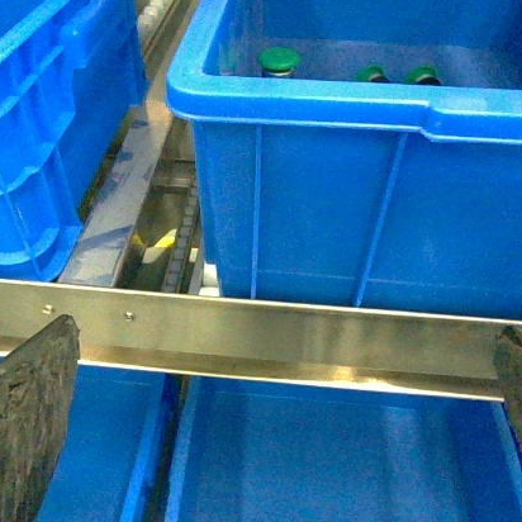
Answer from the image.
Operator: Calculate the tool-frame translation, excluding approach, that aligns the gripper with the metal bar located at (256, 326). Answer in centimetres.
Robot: right: 1 and down: 14
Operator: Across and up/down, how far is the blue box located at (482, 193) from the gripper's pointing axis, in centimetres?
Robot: right: 11 and down: 4
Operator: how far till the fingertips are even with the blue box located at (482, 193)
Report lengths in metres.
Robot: 0.14
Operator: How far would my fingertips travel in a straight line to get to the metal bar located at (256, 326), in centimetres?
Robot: 21
